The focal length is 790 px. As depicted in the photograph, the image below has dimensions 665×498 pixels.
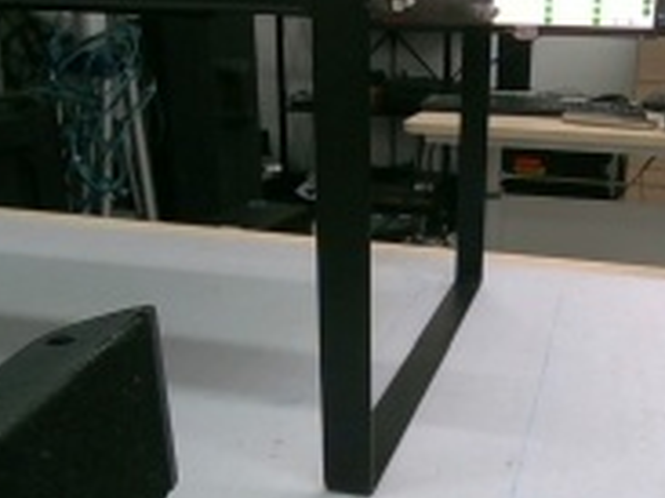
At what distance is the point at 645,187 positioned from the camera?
7.543 ft

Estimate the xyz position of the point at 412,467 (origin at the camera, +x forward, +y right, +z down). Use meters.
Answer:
(0.249, 0.026, 0.069)

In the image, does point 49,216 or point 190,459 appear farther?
point 49,216

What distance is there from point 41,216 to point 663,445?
17.80 inches

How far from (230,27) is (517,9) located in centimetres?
116.8

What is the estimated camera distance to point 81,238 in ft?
1.706

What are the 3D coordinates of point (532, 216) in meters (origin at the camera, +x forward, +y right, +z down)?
(1.781, 0.462, -0.076)

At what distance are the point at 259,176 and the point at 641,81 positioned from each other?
4.199 feet

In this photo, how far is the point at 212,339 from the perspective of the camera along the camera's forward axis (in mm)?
358

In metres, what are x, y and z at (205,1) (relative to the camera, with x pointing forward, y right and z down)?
(0.216, -0.031, -0.064)

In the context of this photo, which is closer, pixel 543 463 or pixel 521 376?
pixel 543 463

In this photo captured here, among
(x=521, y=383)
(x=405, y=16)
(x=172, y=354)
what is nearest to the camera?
(x=405, y=16)

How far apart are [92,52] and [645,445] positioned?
2.414 m

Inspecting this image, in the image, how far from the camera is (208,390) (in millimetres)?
308

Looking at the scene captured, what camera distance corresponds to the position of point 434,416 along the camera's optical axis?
0.280 metres

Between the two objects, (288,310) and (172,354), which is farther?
(288,310)

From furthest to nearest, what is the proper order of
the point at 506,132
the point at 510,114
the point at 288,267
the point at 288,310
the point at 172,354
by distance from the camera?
the point at 510,114
the point at 506,132
the point at 288,267
the point at 288,310
the point at 172,354

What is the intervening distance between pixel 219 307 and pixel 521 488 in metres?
0.201

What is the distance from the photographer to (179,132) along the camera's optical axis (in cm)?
255.5

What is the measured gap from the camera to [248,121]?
2.665 m

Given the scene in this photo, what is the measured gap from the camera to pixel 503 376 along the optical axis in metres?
0.308

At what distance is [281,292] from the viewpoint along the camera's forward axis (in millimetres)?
417

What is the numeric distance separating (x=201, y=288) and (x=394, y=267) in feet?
0.347
